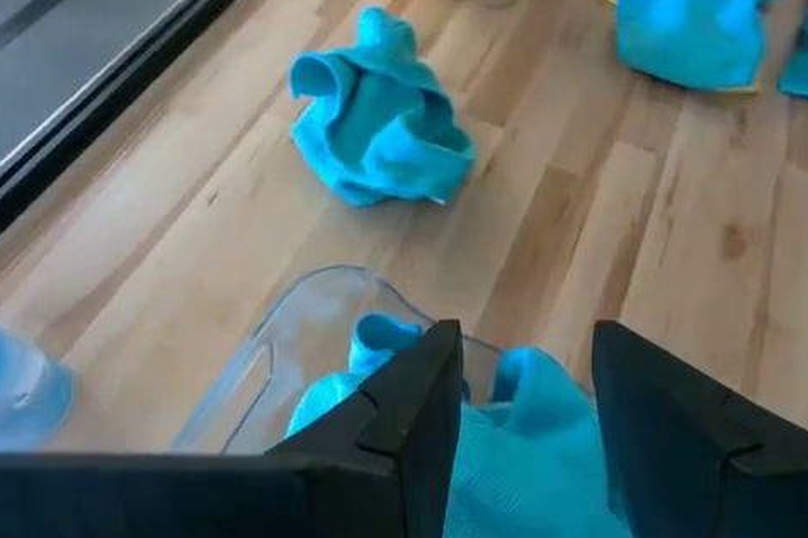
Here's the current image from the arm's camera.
### Give me the width of the teal towel near (380, 138), please. Give it in centimetres. A rough figure will do.
11

